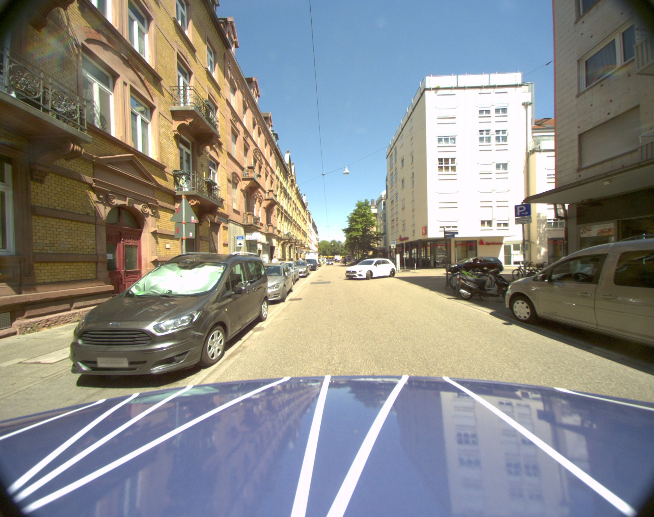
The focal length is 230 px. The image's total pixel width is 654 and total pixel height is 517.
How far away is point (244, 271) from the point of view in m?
5.05

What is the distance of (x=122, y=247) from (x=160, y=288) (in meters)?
6.19

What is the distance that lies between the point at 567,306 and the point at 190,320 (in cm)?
635

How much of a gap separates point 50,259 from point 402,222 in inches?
1209

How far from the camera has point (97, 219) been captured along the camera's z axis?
6948 mm

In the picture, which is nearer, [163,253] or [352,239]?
[163,253]

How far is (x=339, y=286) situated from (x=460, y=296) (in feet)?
21.0

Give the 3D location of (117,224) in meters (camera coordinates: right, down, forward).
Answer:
(-7.17, -1.24, 7.82)

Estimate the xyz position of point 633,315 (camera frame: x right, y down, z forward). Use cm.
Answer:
(444, 79, 334)

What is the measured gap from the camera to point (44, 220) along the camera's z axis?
17.4 feet

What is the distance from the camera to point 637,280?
331cm

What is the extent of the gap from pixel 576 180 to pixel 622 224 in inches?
83.0

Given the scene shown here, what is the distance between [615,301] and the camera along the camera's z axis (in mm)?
3585

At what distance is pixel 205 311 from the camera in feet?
10.7

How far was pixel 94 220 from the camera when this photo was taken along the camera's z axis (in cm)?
682

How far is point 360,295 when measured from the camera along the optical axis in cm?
993

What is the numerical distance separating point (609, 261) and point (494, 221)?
72.7 feet

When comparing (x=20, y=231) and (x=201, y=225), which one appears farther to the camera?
(x=201, y=225)

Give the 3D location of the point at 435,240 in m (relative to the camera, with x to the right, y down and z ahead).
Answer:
(11.89, -2.31, 25.53)

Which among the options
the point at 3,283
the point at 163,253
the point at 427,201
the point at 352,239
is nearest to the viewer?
the point at 3,283

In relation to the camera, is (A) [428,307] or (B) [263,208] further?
(B) [263,208]

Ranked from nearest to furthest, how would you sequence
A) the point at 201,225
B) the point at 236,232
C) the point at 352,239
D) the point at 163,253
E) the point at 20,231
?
the point at 20,231 < the point at 163,253 < the point at 201,225 < the point at 236,232 < the point at 352,239

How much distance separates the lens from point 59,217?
18.4 ft
